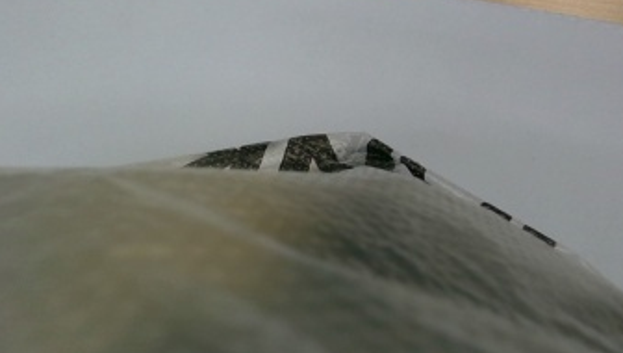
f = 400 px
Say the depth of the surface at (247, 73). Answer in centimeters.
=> 14.2 cm
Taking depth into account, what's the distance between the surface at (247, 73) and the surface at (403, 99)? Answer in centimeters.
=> 5.5 cm
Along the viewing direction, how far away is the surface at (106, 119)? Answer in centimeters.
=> 14.7 cm
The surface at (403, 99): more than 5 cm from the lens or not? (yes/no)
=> yes
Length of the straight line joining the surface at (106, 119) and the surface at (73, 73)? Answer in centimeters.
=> 3.2 cm
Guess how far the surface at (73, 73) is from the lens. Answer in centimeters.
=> 16.1 cm
